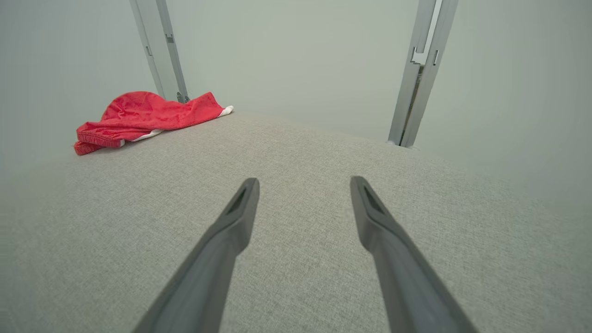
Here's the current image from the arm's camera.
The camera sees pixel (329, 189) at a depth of 28.6 centimetres.
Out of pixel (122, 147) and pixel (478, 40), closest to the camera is pixel (122, 147).
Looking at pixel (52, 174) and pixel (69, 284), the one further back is pixel (52, 174).
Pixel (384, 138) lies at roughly 71.3 centimetres from the camera.
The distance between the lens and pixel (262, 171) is 32.2 centimetres.
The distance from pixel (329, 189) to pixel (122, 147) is 37.9 centimetres.
